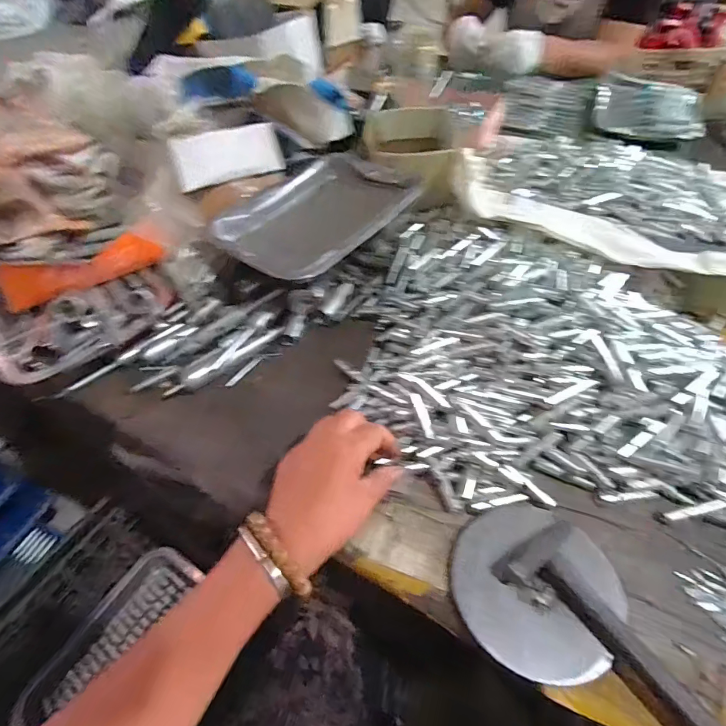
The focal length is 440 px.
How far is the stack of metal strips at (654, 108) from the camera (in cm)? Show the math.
Edges: (593, 102), (704, 122)
Actual span ~ 23.2 cm
Span in the image = sqrt((704 - 593)**2 + (122 - 102)**2) = 113 px
Depth = focal length * actual span / span in the image = 440 * 23.2 / 113 = 90.3 cm
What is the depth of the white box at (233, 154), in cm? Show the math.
Edges: (172, 168), (279, 142)
Actual span ~ 14.7 cm
Span in the image = sqrt((279 - 172)**2 + (168 - 142)**2) = 110 px
Depth = focal length * actual span / span in the image = 440 * 14.7 / 110 = 58.8 cm
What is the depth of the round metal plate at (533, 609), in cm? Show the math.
Edges: (538, 507), (539, 684)
Actual span ~ 13.9 cm
Span in the image = sqrt((539 - 538)**2 + (684 - 507)**2) = 177 px
Depth = focal length * actual span / span in the image = 440 * 13.9 / 177 = 34.6 cm
